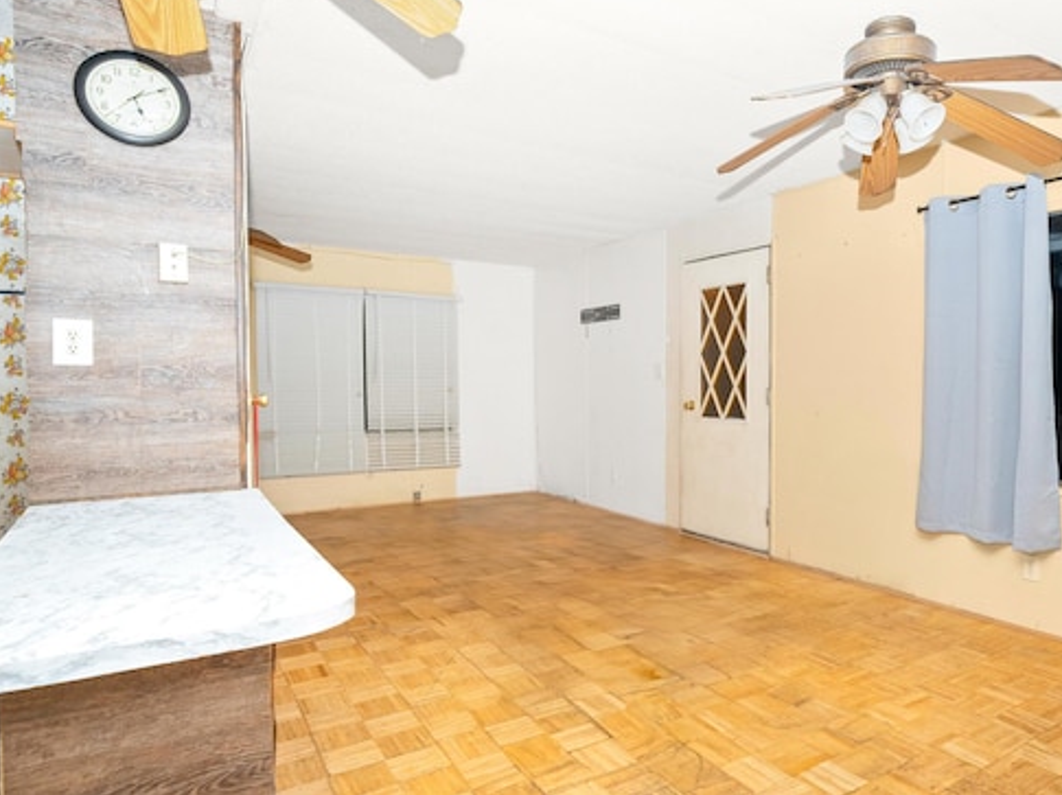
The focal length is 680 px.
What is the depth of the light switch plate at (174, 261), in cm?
191.0
